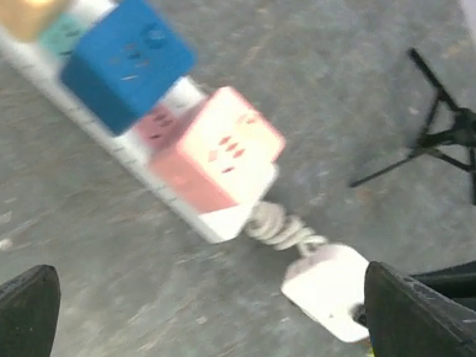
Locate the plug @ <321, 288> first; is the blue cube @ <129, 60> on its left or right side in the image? left
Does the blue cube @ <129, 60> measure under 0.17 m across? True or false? true
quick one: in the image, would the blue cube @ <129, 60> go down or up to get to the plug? down
